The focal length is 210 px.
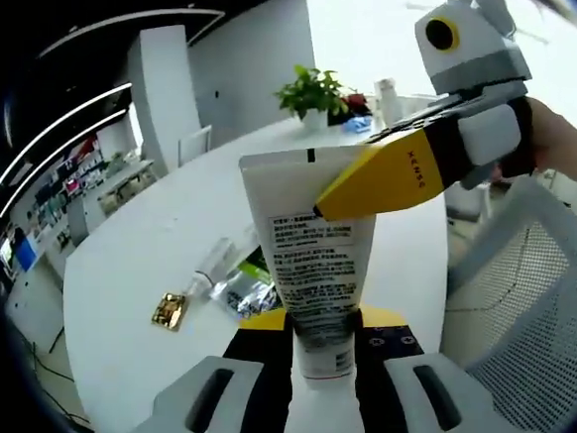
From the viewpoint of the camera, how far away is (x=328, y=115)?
3.525 ft

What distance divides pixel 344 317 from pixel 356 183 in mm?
68

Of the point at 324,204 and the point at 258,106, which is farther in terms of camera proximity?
the point at 258,106

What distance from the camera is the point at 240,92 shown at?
2523mm

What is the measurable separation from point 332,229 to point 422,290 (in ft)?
0.706

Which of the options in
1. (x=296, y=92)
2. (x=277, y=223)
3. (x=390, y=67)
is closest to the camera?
(x=277, y=223)

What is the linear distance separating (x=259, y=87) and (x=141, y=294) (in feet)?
9.053

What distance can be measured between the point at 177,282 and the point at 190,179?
1.843 ft

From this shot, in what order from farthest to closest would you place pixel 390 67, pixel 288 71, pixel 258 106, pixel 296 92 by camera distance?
pixel 258 106
pixel 288 71
pixel 390 67
pixel 296 92

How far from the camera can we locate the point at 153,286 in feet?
1.023

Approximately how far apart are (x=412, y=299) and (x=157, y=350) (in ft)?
1.134

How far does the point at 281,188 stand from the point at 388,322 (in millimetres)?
74

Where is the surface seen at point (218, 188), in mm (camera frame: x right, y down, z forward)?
(-214, -83, 611)

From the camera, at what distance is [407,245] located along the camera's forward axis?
0.277 metres

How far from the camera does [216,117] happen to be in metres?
2.944

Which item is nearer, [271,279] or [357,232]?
[357,232]

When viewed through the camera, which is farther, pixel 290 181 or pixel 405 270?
pixel 405 270

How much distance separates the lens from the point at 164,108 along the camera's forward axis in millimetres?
2014

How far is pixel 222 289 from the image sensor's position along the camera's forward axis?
0.924 feet

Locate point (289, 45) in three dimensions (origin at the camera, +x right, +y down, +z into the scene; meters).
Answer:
(-0.061, -2.022, 1.875)

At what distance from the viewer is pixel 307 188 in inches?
2.83

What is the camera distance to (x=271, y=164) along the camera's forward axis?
0.070 m

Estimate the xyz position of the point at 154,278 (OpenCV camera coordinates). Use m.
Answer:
(-0.262, 0.116, 0.330)
